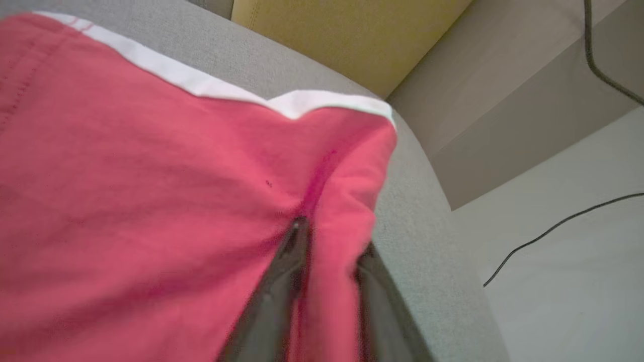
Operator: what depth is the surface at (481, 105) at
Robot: 33.3 cm
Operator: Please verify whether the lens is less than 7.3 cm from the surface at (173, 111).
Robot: no
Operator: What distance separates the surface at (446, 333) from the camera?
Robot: 17.5 cm
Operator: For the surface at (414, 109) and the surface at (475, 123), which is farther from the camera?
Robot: the surface at (414, 109)
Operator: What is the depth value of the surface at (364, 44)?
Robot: 38.2 cm
